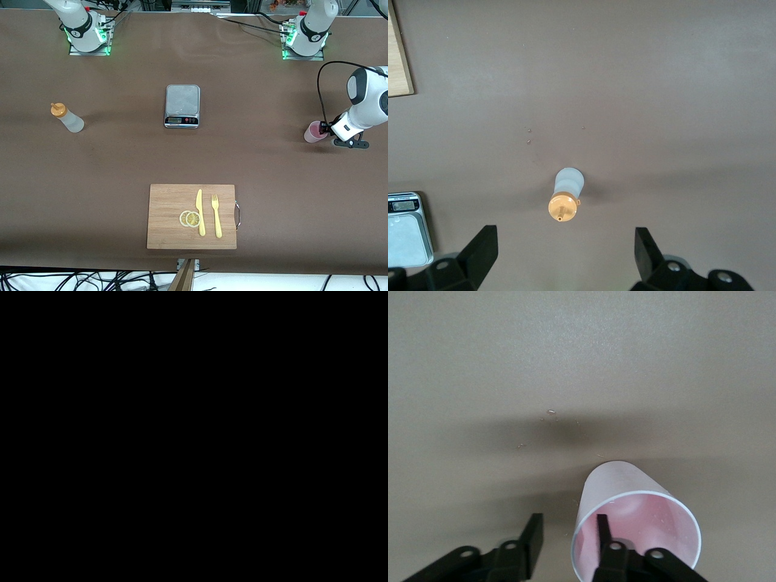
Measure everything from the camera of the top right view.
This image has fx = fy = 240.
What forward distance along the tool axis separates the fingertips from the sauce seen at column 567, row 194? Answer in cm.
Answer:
26.9 centimeters or so.
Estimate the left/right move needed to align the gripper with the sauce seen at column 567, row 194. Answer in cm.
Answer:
Close to 1.7 centimeters to the left.
